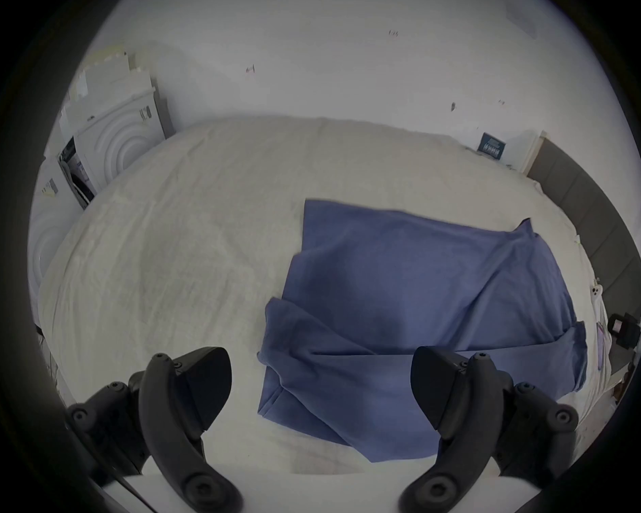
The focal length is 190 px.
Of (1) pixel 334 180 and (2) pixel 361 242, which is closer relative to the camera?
(2) pixel 361 242

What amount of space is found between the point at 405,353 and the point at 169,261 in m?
0.326

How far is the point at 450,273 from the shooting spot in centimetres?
22.1

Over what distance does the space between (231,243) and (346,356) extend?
0.204 m

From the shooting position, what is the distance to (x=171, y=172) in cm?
38.8

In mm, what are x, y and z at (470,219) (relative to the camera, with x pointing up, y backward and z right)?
(73, -298, 293)

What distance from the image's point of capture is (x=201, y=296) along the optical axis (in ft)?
0.660

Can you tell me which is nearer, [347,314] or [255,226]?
[347,314]

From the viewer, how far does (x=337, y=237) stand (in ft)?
0.809

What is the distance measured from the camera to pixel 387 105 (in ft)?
2.192

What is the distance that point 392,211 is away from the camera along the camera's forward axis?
0.284m

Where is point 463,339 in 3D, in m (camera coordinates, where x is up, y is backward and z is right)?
(-0.095, -0.168, 0.164)

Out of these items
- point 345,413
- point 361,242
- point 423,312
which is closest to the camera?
point 345,413

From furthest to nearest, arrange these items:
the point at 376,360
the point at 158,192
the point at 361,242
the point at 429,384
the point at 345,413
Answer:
the point at 158,192
the point at 361,242
the point at 376,360
the point at 345,413
the point at 429,384

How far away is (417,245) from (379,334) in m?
0.139

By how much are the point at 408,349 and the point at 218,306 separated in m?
0.212

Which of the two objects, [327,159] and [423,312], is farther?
[327,159]

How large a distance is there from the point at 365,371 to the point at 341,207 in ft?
0.711

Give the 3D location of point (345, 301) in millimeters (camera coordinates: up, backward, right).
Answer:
(-48, -201, 27)

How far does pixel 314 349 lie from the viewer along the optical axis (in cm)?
17.2

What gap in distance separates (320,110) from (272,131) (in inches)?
14.57

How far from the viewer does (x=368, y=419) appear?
0.430 feet

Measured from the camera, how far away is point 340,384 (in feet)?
0.502
